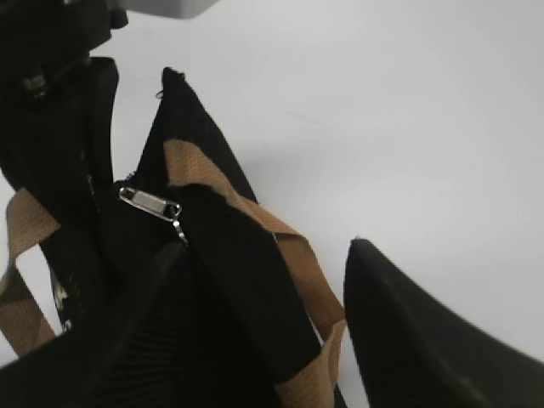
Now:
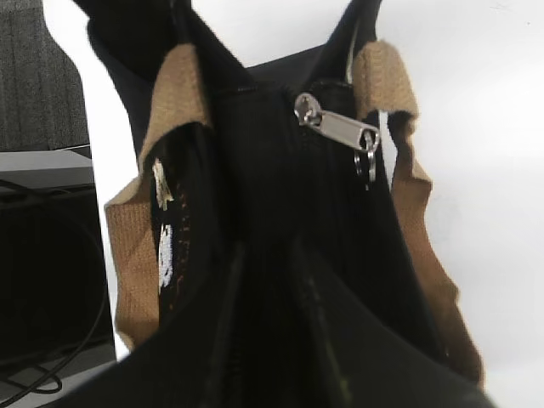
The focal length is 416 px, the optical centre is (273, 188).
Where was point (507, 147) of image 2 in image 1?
[360, 232]
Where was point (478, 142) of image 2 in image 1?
[337, 229]
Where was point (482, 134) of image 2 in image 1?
[340, 222]
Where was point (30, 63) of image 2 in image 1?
out of view
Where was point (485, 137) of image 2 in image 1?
[343, 224]
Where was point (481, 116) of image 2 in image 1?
[338, 208]
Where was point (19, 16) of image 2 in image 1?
out of view
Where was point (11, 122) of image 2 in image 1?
out of view
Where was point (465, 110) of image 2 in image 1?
[325, 204]
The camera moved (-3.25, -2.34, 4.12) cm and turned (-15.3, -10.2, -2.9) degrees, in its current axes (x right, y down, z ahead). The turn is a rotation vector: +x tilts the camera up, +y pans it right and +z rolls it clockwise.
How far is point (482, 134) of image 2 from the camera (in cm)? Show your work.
In image 1: (340, 222)
Lens distortion: small
With the camera's turn undone = (340, 222) rotated by (15.3, 10.2, 2.9) degrees = (422, 114)
Parallax in x = 422 - 482 = -60 px
Pixels from centre = 422 - 273 = 149 px
Depth = (focal length * move right - pixels from centre * move ahead) / parallax = (416 * (-3.25) - 149 * 4.12) / (-60) = (-1352 - 613.88) / (-60) = -1965.88 / (-60) = 32.8 cm
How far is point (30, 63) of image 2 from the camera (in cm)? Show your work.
In image 1: out of view, so can't triangulate
Depth: about 132.9 cm
